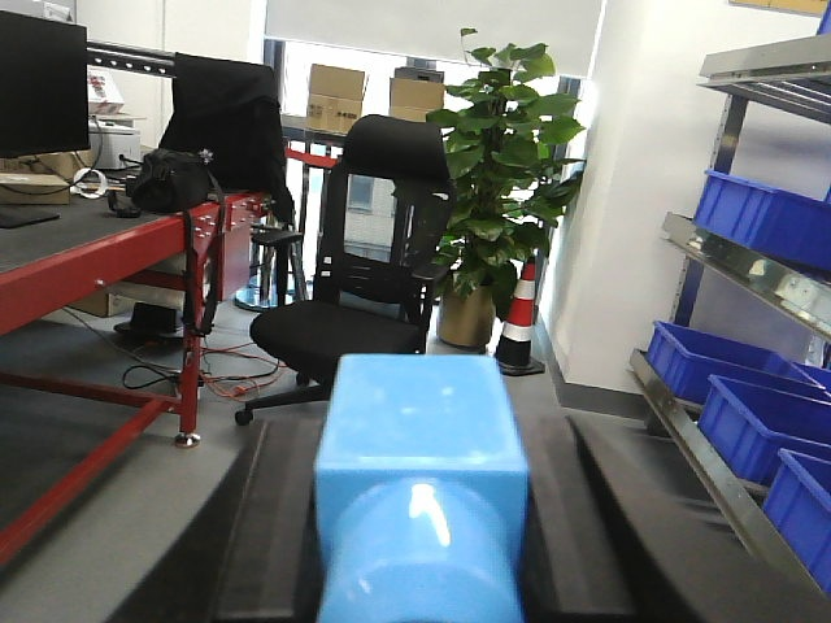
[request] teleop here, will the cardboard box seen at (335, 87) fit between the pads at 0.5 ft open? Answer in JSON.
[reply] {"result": false}
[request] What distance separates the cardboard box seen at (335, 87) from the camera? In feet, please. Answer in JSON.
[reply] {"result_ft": 9.3}
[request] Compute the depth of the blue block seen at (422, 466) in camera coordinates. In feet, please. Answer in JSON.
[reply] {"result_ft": 0.3}
